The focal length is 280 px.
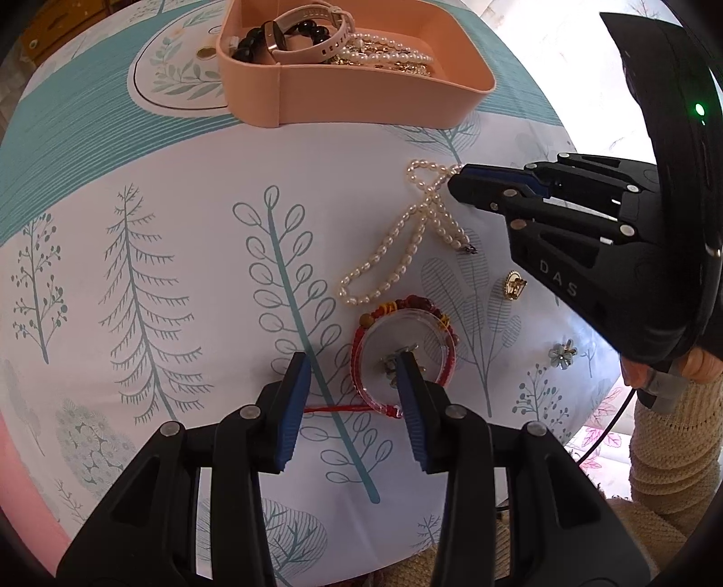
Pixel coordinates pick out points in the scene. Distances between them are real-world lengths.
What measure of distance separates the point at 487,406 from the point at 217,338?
7.22 inches

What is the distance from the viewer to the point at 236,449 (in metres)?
0.060

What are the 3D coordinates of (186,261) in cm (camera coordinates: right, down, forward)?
(-9.6, -1.4, 13.8)

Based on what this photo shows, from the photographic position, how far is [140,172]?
0.134 meters

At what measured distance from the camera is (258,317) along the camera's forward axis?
0.144 meters

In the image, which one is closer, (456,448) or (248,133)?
(456,448)

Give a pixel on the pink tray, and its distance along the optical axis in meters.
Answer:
[343, 97], 0.143 meters

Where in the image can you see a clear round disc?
(404, 345)

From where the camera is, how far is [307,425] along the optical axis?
0.143m

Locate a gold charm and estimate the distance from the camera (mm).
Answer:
(514, 285), 179 mm

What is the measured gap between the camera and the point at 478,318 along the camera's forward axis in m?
0.175

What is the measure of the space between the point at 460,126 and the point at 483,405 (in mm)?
221

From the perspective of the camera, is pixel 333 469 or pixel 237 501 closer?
pixel 237 501

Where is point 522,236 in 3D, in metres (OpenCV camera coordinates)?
(0.066, -0.019, 0.095)

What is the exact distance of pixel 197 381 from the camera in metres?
0.131

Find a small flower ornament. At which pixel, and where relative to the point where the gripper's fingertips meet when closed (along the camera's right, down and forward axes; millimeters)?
(561, 355), offset (177, 25, 53)

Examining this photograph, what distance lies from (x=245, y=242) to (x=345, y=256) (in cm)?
5.8

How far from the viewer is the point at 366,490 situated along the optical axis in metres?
0.144

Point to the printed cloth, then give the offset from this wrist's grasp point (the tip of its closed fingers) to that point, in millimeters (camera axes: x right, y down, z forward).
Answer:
(180, 225), offset (-103, -70, 8)

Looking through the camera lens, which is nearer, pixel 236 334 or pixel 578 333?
pixel 236 334

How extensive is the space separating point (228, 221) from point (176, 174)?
0.175 ft

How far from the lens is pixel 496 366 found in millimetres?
175

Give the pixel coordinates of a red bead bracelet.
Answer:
[404,316]
